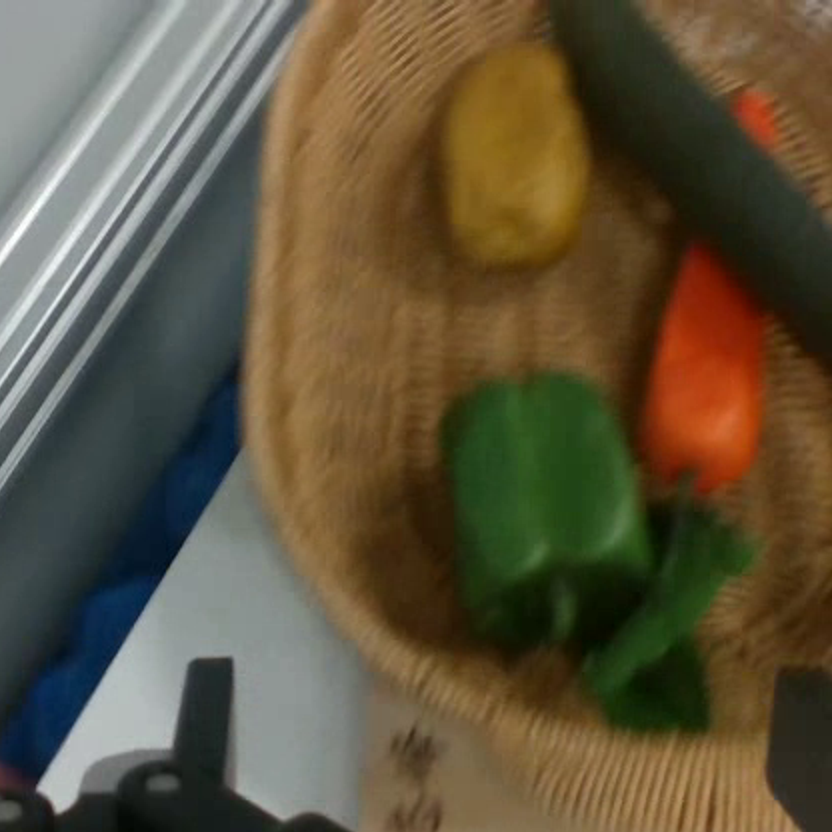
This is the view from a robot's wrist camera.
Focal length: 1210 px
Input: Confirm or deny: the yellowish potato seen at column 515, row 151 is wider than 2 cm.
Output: Yes.
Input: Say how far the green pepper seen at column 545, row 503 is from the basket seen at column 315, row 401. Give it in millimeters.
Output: Looks like 108 mm.
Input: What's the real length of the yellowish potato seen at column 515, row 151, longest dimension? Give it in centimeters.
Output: 8.8 cm end to end.
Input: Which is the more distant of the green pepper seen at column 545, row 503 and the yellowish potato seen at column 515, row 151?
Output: It's the yellowish potato.
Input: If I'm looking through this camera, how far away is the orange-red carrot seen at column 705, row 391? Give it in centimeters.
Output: That's 42.6 cm.
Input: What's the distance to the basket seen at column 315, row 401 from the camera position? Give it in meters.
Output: Approximately 0.462 m.
